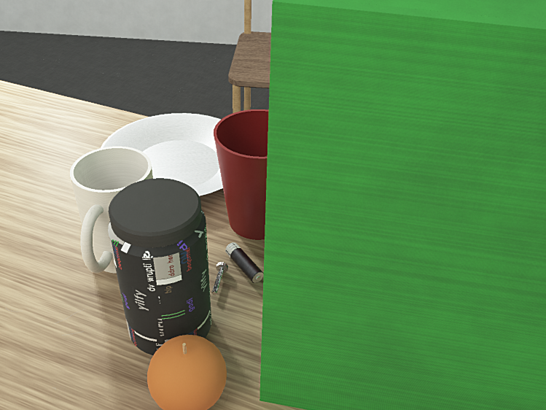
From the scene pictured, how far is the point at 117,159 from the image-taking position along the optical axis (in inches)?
21.80

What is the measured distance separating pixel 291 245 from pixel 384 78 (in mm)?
121

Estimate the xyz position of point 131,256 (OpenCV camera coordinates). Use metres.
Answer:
(-0.102, 0.037, 0.404)

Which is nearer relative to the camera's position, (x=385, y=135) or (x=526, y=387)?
(x=385, y=135)

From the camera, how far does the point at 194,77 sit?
287.2cm

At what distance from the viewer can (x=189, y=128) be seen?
2.452ft

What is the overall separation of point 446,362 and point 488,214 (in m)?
0.13

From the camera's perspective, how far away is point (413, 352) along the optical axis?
14.95 inches

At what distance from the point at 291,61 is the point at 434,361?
0.762 feet

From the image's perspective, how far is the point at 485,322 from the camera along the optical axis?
1.145ft

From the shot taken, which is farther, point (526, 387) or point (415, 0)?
point (526, 387)

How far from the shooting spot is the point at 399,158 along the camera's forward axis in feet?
0.94

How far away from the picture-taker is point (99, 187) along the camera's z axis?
564 millimetres

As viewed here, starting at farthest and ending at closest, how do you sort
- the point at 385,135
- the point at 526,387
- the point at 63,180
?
the point at 63,180 → the point at 526,387 → the point at 385,135

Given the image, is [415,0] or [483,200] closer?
[415,0]

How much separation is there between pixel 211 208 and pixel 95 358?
0.721 ft

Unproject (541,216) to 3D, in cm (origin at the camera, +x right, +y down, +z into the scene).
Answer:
(14.1, 0.6, 29.3)

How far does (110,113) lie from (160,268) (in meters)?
0.45

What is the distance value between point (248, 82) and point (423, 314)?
5.264ft

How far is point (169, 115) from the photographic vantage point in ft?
2.47

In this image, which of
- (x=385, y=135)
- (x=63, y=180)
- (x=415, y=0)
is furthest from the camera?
(x=63, y=180)

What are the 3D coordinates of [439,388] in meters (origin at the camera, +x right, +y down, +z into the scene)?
(0.118, 0.130, 0.398)

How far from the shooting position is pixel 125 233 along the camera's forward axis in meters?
0.40
